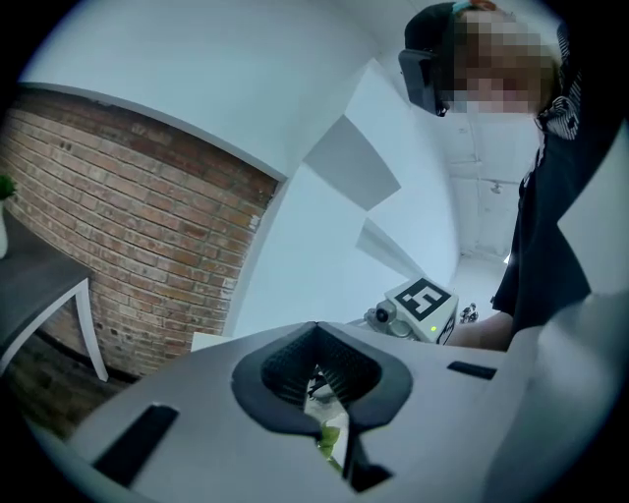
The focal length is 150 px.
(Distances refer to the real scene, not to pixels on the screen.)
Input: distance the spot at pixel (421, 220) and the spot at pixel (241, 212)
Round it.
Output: 1.44 m
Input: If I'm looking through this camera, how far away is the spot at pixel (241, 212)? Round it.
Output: 0.60 m
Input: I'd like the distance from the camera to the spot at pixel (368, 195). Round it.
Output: 0.63 m
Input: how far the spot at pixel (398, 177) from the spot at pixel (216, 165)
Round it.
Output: 0.77 m
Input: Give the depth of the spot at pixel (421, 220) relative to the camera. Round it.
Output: 1.19 m
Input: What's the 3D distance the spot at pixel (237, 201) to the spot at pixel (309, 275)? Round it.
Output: 0.44 m
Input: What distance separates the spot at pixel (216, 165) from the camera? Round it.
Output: 0.49 m
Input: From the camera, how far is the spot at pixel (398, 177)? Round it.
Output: 0.56 m
